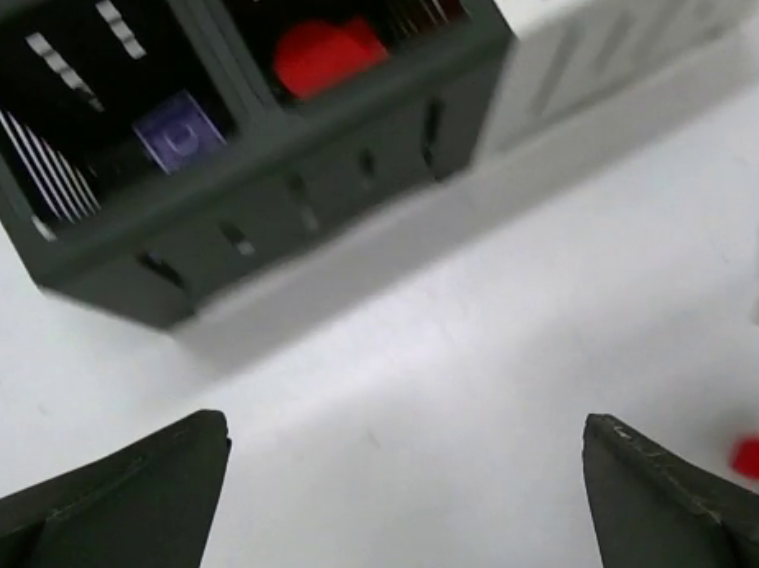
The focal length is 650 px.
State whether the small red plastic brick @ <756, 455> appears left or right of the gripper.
right

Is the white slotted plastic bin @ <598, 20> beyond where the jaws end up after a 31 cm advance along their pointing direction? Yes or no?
no

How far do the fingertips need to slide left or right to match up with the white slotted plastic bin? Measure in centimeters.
right 7.4 cm

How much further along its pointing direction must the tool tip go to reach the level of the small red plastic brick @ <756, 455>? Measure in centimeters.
around 9.6 cm

